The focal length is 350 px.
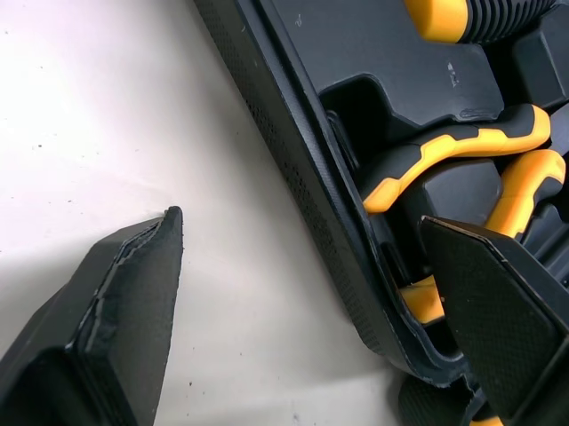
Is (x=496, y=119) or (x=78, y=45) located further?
(x=496, y=119)

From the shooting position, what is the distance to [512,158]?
0.127 meters

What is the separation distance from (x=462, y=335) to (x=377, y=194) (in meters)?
0.041

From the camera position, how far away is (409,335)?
0.315 ft

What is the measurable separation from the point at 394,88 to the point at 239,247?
0.217ft

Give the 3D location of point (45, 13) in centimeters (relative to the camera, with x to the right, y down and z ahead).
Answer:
(-6.3, -5.3, 9.3)

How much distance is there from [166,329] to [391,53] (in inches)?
3.89

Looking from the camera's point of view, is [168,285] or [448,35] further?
[448,35]

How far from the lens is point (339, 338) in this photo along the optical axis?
119 mm

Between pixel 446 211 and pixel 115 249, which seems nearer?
pixel 115 249

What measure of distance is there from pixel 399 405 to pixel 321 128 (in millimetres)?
105

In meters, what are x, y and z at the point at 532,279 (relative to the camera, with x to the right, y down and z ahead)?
(0.045, 0.012, 0.062)

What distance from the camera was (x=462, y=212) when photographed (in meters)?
0.112

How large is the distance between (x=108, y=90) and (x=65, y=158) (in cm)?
2.2

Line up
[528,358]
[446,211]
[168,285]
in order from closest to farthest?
1. [528,358]
2. [168,285]
3. [446,211]

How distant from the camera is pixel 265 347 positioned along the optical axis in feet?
0.358

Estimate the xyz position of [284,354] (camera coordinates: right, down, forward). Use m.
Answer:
(0.000, 0.046, 0.112)

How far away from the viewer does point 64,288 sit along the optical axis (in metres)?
0.060

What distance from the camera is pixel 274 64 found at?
0.086m

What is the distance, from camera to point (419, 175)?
0.349ft

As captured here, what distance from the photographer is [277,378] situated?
0.362 feet

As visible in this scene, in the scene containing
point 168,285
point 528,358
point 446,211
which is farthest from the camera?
point 446,211
